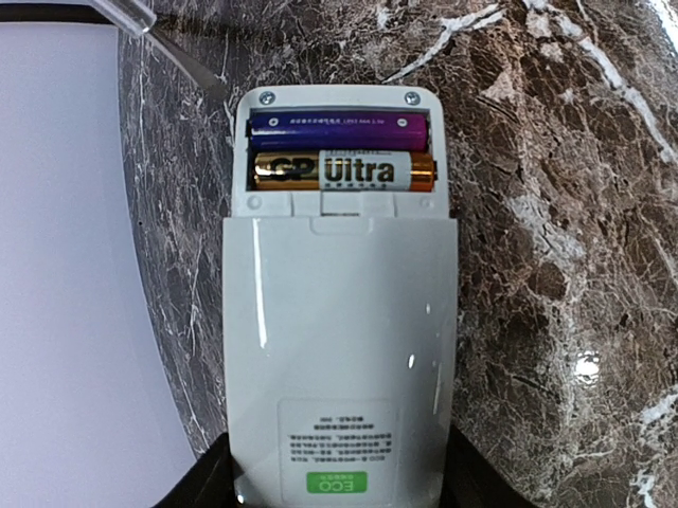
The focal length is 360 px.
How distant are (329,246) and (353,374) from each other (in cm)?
2.9

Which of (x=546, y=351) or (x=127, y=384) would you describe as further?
(x=127, y=384)

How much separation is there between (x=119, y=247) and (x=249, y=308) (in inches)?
23.43

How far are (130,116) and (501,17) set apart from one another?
0.559 meters

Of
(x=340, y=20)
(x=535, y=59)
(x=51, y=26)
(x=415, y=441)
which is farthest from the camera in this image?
(x=51, y=26)

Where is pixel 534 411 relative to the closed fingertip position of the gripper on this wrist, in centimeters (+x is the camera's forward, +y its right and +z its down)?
(5.0, 9.4, 2.0)

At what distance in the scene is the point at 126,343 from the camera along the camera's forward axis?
0.540 meters

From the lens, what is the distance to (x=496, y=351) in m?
0.154

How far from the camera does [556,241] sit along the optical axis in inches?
5.07

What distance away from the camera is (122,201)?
22.65 inches

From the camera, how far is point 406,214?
0.080 metres

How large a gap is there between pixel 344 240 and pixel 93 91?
0.736 metres

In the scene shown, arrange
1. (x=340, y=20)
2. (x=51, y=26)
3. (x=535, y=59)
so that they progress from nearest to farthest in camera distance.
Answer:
(x=535, y=59) < (x=340, y=20) < (x=51, y=26)

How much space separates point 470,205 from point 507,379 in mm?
84

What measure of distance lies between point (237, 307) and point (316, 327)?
0.018m

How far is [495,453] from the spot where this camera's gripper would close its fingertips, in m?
0.119

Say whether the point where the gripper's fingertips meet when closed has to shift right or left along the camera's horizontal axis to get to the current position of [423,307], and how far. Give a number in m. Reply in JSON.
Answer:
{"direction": "right", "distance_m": 0.018}

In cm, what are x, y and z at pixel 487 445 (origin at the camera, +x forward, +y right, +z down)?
(16.2, 8.3, 10.0)

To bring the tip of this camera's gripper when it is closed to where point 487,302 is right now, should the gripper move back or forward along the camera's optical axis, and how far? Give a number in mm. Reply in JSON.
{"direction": "forward", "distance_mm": 63}

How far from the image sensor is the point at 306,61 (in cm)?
21.1

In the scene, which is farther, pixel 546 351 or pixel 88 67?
pixel 88 67

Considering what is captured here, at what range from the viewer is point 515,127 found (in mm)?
133

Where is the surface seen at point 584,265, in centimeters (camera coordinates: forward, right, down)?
(12.1, 10.2, 0.4)

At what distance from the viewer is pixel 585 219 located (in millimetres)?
119

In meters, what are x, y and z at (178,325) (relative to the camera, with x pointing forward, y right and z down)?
(0.442, -0.199, 0.092)

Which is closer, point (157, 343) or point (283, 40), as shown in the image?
point (283, 40)

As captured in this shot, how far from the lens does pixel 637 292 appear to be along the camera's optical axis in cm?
10.6
